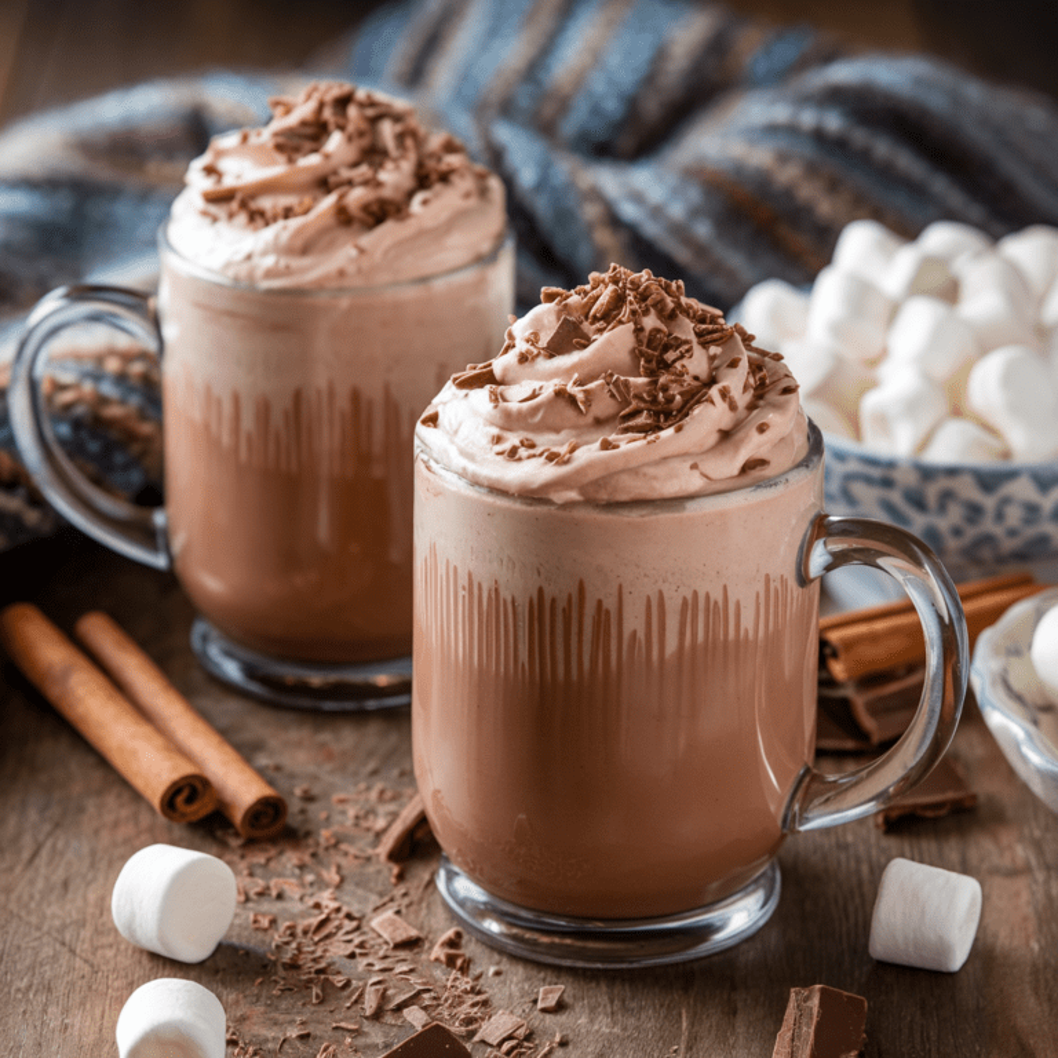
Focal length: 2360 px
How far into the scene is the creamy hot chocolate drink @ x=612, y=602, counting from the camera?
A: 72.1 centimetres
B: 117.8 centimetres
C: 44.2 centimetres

C

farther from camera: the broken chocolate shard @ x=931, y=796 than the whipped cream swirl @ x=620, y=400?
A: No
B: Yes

B

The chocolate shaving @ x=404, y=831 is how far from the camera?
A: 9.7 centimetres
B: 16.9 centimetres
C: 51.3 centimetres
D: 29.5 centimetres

C

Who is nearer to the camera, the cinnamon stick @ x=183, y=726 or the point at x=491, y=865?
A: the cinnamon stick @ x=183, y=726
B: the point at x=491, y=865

B

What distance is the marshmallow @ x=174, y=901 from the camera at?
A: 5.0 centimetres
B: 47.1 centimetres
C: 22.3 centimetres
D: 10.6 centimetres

B

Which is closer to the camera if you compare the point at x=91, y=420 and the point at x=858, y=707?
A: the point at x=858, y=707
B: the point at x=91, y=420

A

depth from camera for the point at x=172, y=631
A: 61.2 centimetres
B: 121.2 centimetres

A

